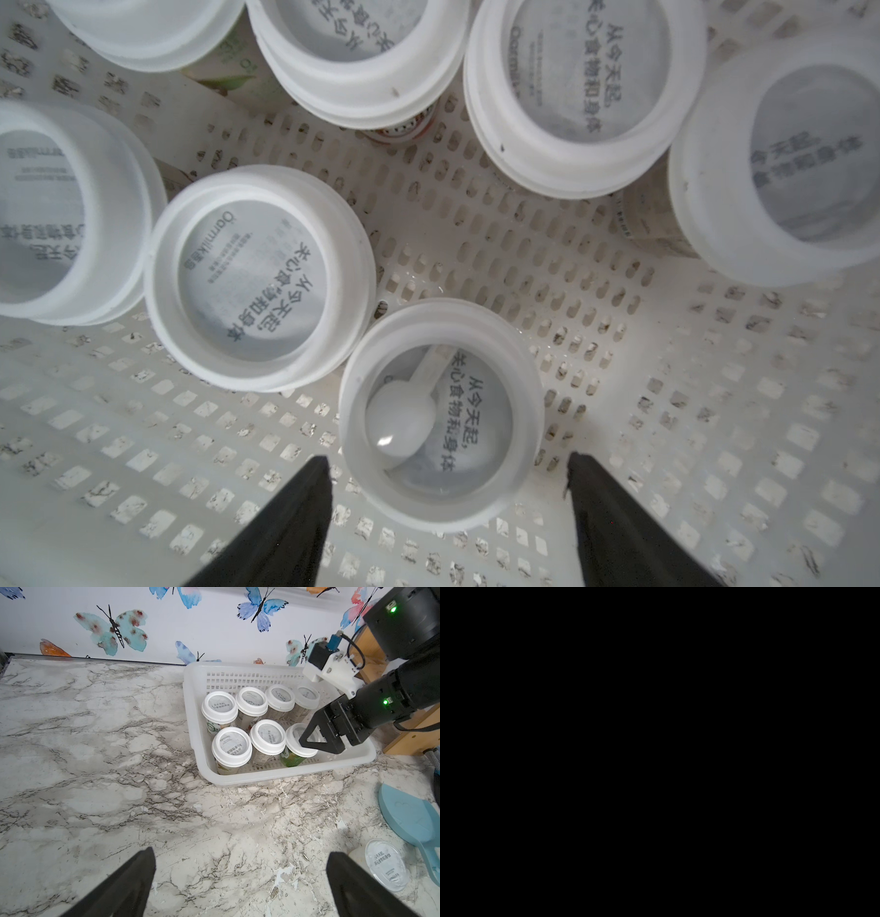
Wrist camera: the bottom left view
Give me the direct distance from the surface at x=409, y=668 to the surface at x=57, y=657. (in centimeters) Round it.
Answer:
~69cm.
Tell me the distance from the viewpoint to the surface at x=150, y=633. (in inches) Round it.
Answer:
~20in.
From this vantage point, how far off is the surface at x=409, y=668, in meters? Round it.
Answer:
~0.17m.
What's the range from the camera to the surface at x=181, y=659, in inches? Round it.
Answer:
~22in.
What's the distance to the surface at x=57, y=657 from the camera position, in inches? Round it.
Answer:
~20in.
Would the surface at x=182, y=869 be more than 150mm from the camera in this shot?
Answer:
Yes.
